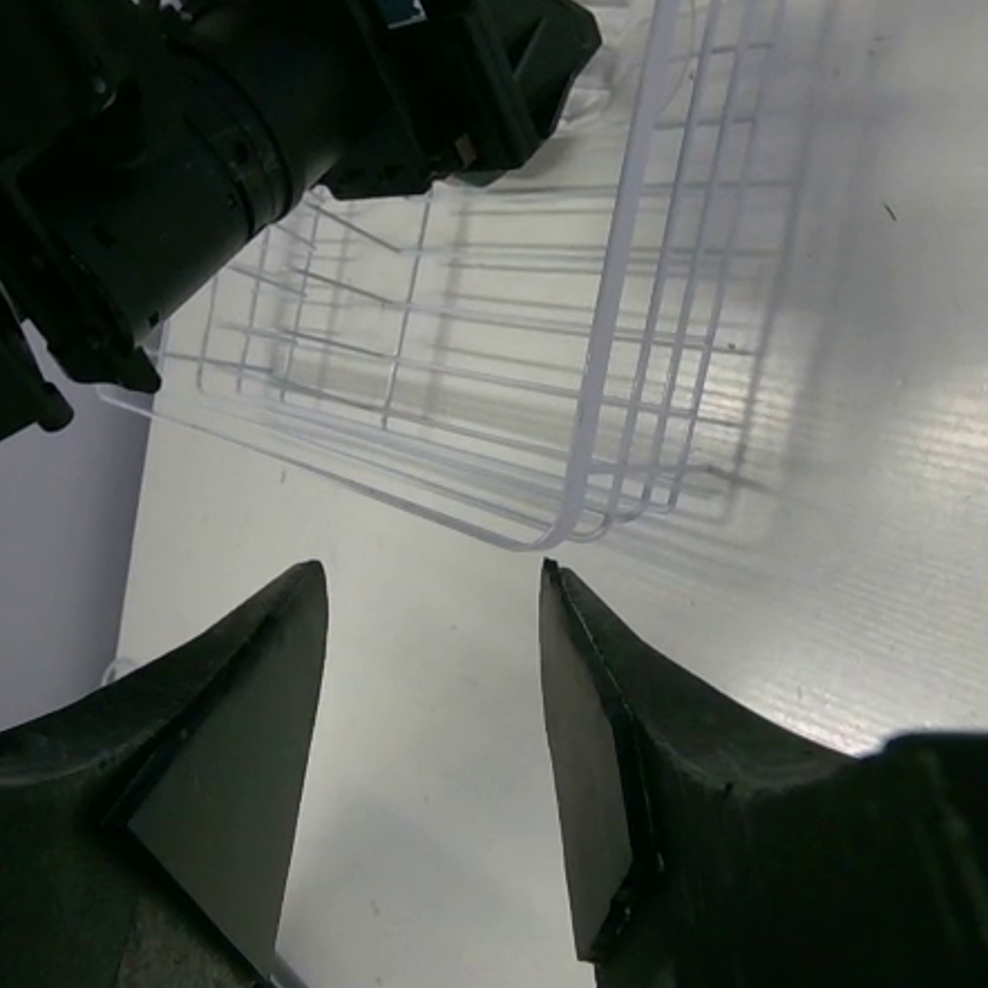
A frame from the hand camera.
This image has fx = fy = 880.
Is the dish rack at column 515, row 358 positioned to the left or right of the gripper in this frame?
Right.
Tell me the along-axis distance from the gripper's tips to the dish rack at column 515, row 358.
~26.3 cm.
